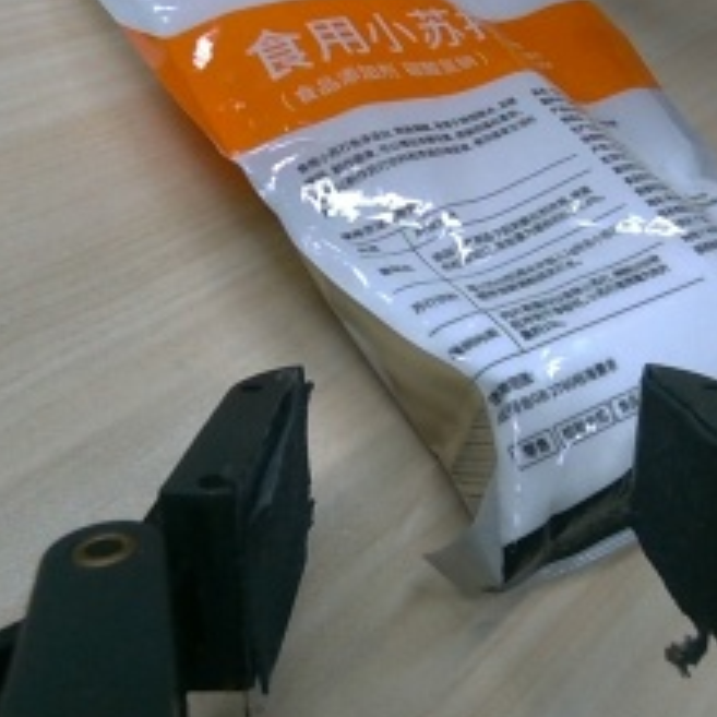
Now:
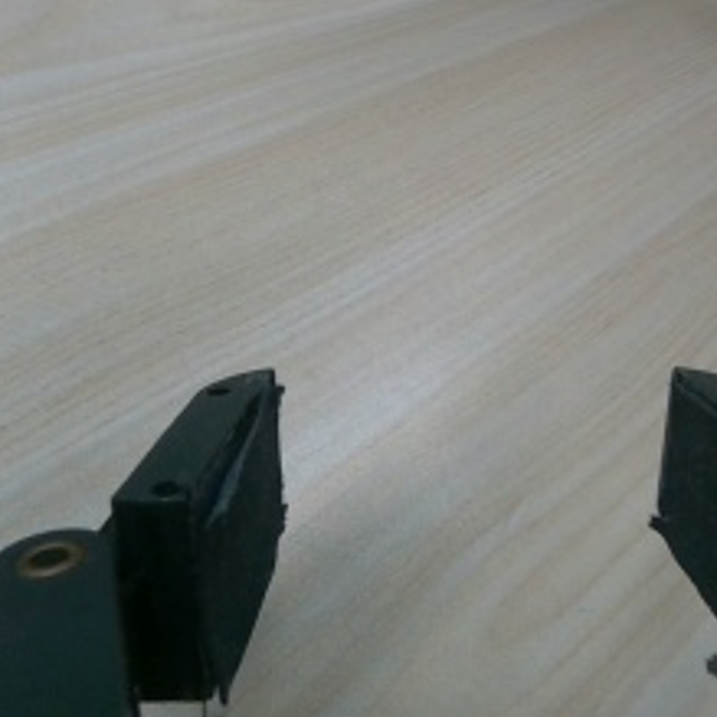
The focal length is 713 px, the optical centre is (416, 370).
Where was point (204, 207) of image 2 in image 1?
[64, 174]
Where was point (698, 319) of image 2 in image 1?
hidden
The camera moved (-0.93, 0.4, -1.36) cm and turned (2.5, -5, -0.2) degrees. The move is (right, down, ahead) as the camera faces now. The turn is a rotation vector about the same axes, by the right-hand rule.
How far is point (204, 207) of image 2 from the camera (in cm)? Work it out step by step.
In image 1: (64, 174)
Lens distortion: small
Corrected for the turn = (64, 174) rotated by (-2.5, 5, 0.2) degrees = (142, 213)
Disparity in x = 142 − 204 = -62 px
Pixels from centre = 142 − 416 = -274 px
Depth = (focal length × move right − pixels from centre × move ahead) ÷ disparity = (713 × (-0.93) − (-274) × (-1.36)) ÷ (-62) = (-663.09 − 372.64) ÷ (-62) = -1035.73 ÷ (-62) = 16.7 cm
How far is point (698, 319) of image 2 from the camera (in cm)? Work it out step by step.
In image 1: hidden, so can't triangulate
Depth by eye ≈ 18.6 cm
